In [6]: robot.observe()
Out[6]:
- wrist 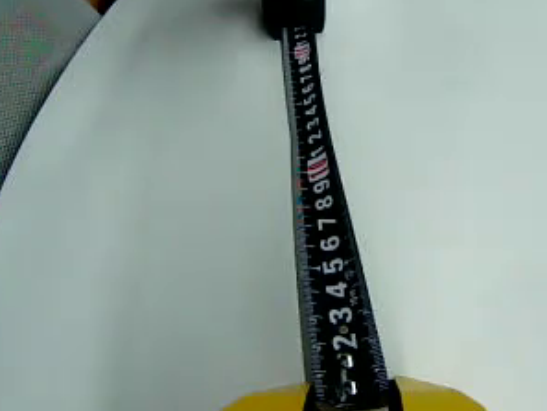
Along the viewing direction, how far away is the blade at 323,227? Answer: 151 mm
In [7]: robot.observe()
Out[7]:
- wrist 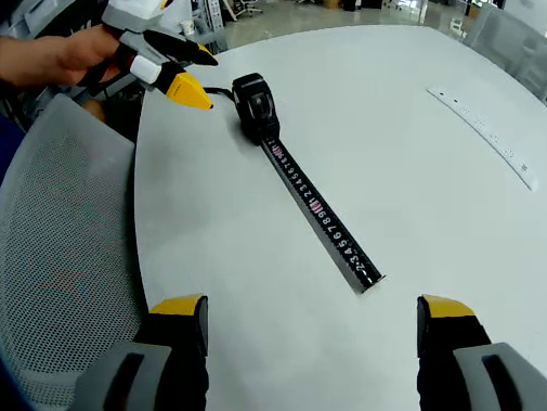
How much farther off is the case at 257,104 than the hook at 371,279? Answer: 87 mm
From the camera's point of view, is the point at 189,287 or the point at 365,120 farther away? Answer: the point at 365,120
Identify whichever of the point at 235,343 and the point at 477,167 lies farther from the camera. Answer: the point at 477,167
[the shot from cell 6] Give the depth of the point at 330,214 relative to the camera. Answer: 153 mm
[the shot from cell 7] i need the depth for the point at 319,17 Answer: 2996 mm
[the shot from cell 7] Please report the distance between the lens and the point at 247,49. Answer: 529 mm
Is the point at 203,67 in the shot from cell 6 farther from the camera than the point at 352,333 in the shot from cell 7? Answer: yes
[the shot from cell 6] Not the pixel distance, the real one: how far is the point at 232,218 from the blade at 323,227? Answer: 48 mm
